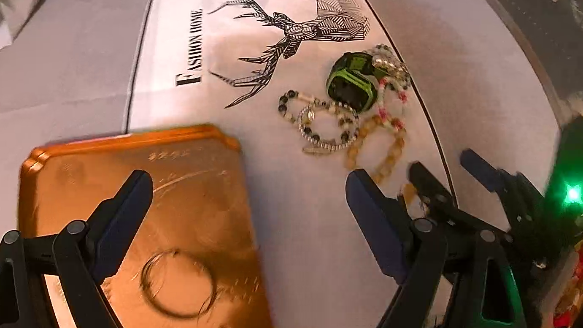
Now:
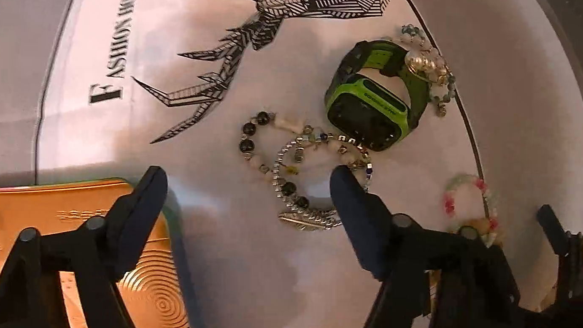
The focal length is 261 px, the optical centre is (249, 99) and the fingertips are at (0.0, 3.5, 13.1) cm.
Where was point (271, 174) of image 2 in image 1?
[297, 123]
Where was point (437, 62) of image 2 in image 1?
[395, 63]
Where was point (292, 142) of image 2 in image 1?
[308, 107]
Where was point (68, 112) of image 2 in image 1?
[158, 91]
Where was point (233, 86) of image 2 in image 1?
[272, 77]
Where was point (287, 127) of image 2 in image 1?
[305, 99]
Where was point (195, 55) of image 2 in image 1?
[249, 59]
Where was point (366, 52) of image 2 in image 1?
[350, 58]
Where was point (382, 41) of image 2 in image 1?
[360, 52]
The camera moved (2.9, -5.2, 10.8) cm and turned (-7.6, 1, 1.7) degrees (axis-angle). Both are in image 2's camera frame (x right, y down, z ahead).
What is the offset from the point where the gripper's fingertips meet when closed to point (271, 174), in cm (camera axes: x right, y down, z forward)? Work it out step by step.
Match in image 1: (297, 123)
Lens distortion: small
Corrected for the turn = (297, 123) rotated by (7.6, -1, -1.7) degrees = (292, 87)
Parallax in y = 87 - 174 = -87 px
Pixels from centre = 87 - 99 = -12 px
Depth = (focal length × move down - pixels from centre × move ahead) / parallax = (261 × (-5.2) - (-12) × 10.8) / (-87) = (-1357.2 - (-129.6)) / (-87) = -1227.6 / (-87) = 14.1 cm
Right of the camera = (x - centre x) × depth / focal length = (271 - 249) × 14.1 / 261 = 1.2 cm
Down from the camera = (y - centre y) × depth / focal length = (174 - 99) × 14.1 / 261 = 4.1 cm
Offset = (right, down, depth) - fingertips = (1.2, 4.1, 14.1) - (0.0, 3.5, 13.1) = (1.2, 0.6, 1.0) cm
If I closed now, would that point be between the fingertips? maybe
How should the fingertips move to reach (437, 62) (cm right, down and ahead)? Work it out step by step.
Match in image 1: (395, 63)
Lens distortion: too large to triangulate
Estimated depth ≈ 13.8 cm
Right of the camera ≈ 12.5 cm
Down from the camera ≈ -2.5 cm
Offset = (right, down, depth) - fingertips = (12.5, -2.5, 13.8) - (0.0, 3.5, 13.1) = (12.5, -6.0, 0.7) cm
If I closed now, would that point be between the fingertips? no
